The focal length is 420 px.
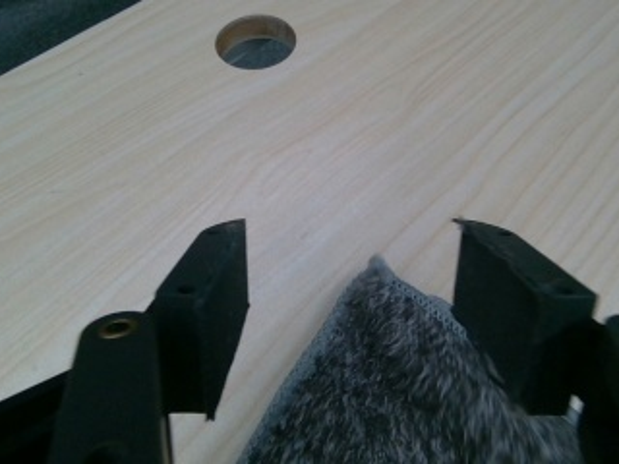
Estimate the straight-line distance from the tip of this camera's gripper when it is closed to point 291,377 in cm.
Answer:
7.7

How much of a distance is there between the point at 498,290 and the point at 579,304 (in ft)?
0.052

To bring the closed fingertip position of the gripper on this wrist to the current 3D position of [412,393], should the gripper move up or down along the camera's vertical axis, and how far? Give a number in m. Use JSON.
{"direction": "down", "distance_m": 0.054}

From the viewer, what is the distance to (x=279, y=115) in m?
0.234

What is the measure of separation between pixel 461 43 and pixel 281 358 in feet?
0.708

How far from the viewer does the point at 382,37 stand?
26.0 cm

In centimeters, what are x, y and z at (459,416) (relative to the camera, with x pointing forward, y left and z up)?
(15.1, -5.4, -6.7)

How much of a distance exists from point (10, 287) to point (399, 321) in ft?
0.571

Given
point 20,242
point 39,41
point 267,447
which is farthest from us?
point 39,41

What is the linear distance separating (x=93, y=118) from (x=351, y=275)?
0.169 meters

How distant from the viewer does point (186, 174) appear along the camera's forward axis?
217mm

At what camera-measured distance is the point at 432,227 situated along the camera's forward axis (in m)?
0.200

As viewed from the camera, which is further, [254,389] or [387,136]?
[387,136]

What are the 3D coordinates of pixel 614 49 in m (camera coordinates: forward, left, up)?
(0.251, -0.186, 0.112)

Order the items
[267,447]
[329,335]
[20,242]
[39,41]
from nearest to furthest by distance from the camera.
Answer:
[267,447]
[329,335]
[20,242]
[39,41]

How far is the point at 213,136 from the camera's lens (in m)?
0.228

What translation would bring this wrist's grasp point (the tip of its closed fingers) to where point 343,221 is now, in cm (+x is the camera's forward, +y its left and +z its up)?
(8.9, -0.5, 1.3)

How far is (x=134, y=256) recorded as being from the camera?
19.7cm

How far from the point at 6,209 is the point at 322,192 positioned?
15.8 cm

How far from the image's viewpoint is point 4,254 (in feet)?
0.656

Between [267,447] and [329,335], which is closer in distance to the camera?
[267,447]

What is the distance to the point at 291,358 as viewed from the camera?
0.572ft

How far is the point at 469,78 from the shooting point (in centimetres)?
24.3

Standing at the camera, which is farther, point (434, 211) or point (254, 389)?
point (434, 211)

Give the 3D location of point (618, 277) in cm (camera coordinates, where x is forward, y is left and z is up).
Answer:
(18.6, -14.0, -2.1)

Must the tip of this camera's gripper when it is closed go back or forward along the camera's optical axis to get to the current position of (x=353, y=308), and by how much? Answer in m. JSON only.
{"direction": "forward", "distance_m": 0.064}

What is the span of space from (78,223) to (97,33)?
14.0 centimetres
